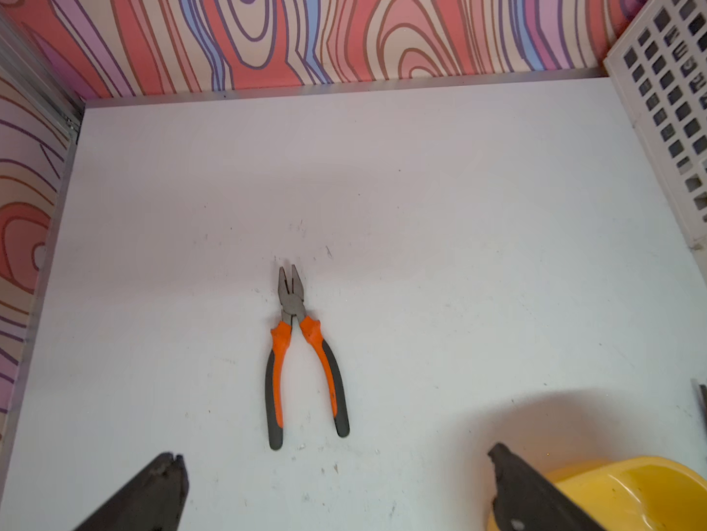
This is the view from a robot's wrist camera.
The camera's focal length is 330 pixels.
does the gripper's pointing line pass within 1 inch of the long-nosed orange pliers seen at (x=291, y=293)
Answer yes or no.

no

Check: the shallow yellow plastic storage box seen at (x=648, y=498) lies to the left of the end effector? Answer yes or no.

no

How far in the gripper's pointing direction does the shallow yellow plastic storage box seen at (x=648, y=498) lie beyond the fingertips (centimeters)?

10.8 centimeters

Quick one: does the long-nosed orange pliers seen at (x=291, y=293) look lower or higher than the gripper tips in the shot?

higher

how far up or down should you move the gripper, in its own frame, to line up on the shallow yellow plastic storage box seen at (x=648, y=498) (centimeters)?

18.5 centimeters down

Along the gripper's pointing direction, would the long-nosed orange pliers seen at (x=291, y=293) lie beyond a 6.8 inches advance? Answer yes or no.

yes

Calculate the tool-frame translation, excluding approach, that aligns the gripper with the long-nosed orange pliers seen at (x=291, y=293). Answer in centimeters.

4.2 centimeters left; 7.0 centimeters down

